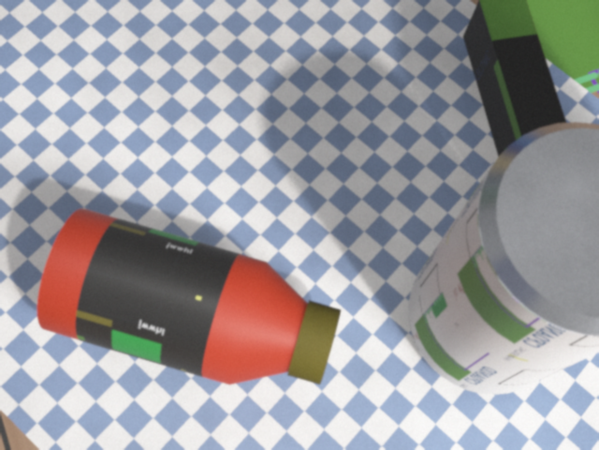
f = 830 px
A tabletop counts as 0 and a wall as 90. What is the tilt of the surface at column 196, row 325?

27 deg.

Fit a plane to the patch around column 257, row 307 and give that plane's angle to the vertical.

61 deg.

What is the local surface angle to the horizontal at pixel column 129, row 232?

43 deg.

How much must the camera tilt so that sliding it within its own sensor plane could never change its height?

20 deg.

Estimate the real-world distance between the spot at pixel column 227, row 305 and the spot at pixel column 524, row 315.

10.9 centimeters.

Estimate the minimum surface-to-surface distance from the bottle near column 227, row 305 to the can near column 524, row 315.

3.1 centimeters.

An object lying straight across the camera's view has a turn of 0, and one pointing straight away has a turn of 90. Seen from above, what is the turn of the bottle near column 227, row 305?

16 deg.

